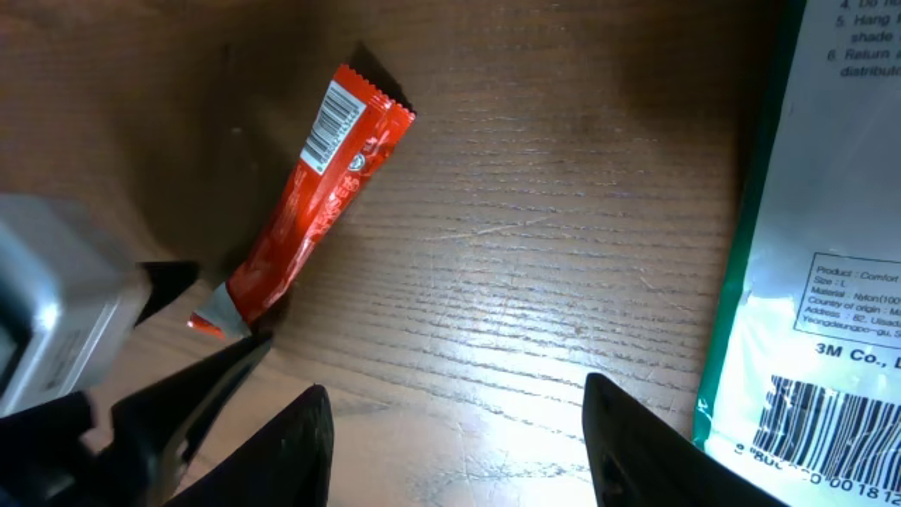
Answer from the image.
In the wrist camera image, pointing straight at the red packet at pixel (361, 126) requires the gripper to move up.
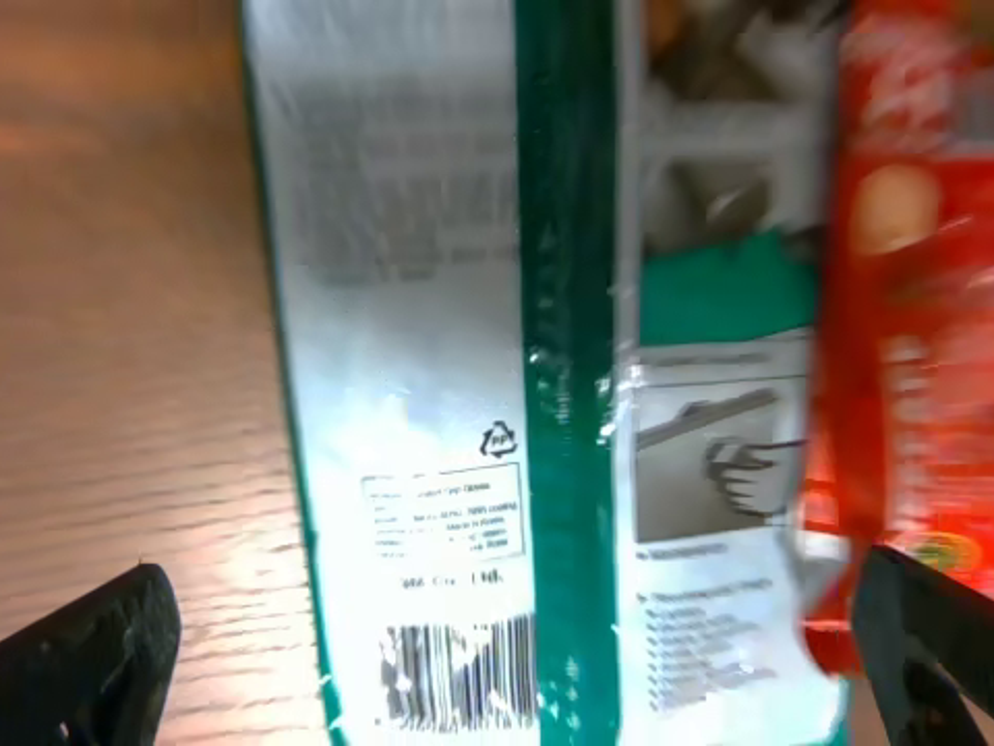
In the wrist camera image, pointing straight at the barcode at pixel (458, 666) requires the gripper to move down.
